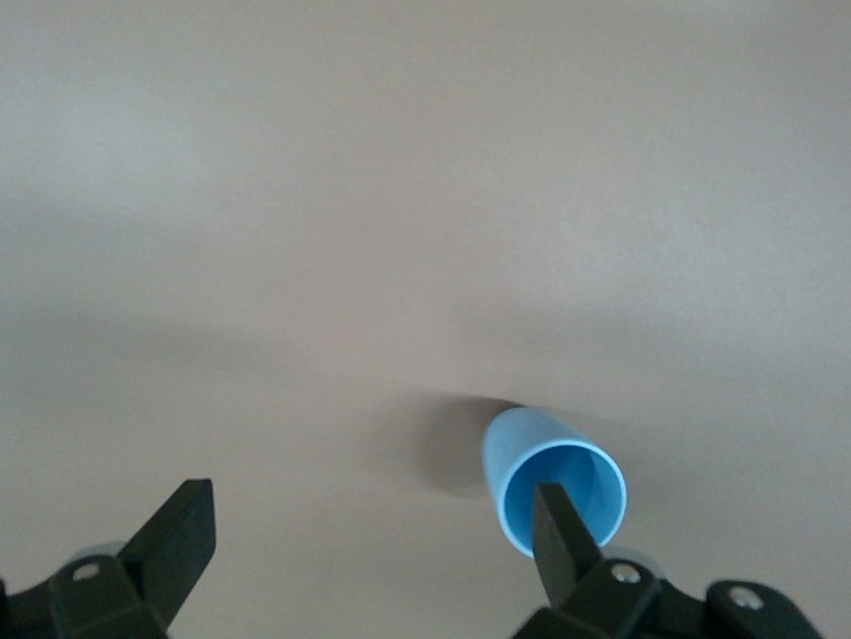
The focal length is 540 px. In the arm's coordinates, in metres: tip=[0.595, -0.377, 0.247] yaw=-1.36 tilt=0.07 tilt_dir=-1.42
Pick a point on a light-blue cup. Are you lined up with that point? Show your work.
Light-blue cup: pixel (532, 449)
Where the gripper would land: (372, 363)
Gap right in the picture: about 0.089 m
Gap up in the picture: about -0.032 m
Picture right, in the arm's axes = (cos(yaw), sin(yaw)) = (cos(-1.36), sin(-1.36)) = (0.209, -0.978)
Picture up, in the arm's axes = (-sin(yaw), cos(yaw)) = (0.978, 0.209)
Move = gap right * picture right + gap up * picture up = 0.089 * (0.209, -0.978) + (-0.032) * (0.978, 0.209) = (-0.013, -0.094) m
Goal = tip + move = (0.595, -0.377) + (-0.013, -0.094) = (0.582, -0.471) m
Length of the move = sqrt((-0.013)^2 + (-0.094)^2) = 0.095 m
Lined up (within 0.02 m)? 0.095 >= 0.02, so no
